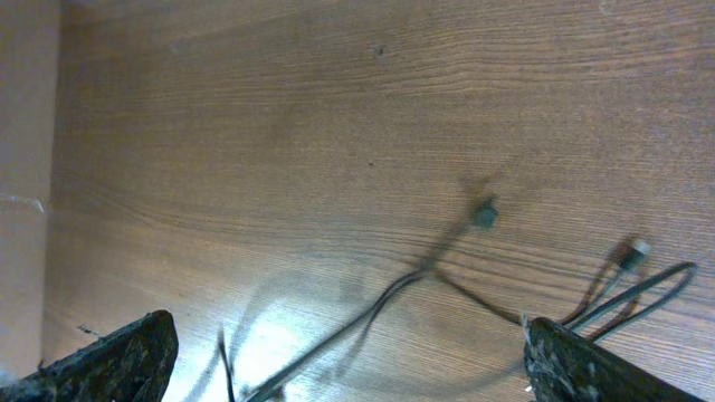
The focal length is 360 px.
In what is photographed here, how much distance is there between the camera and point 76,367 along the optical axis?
64mm

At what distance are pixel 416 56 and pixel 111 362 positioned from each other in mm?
337

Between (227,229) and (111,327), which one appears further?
(111,327)

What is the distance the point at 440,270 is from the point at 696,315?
173mm

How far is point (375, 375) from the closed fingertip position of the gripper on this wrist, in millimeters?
294

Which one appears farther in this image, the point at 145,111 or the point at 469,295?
the point at 145,111

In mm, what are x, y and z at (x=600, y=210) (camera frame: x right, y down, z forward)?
(183, 8, 267)

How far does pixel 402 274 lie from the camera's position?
1.124ft

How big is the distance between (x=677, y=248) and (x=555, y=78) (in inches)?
5.82

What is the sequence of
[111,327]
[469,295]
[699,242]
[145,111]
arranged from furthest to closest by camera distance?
[111,327], [145,111], [469,295], [699,242]

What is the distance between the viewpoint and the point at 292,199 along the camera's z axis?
0.411 m

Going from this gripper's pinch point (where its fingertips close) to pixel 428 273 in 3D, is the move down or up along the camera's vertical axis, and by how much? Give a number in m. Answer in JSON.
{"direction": "down", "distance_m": 0.031}

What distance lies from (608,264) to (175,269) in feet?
1.668

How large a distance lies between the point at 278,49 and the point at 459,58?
21.8cm

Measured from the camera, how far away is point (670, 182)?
24.7 centimetres

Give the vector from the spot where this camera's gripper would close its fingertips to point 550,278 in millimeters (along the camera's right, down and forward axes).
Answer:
(153, 26, 187)

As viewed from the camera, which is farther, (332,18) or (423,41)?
(332,18)

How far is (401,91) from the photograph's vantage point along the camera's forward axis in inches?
13.72

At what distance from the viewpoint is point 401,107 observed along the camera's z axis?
34.8cm

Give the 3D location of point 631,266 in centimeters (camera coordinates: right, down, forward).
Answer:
(19.8, 4.7, 25.6)

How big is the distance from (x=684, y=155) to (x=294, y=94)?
1.150 ft

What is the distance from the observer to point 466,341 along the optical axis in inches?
12.29

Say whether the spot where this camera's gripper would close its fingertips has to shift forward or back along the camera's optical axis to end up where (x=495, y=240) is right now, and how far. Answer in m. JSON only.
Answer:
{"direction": "forward", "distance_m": 0.208}

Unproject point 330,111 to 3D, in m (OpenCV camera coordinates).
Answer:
(-0.026, -0.096, 0.389)

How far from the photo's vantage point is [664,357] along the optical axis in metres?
0.246

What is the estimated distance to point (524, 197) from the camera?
0.960ft

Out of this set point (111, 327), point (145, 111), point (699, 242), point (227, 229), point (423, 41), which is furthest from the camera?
point (111, 327)
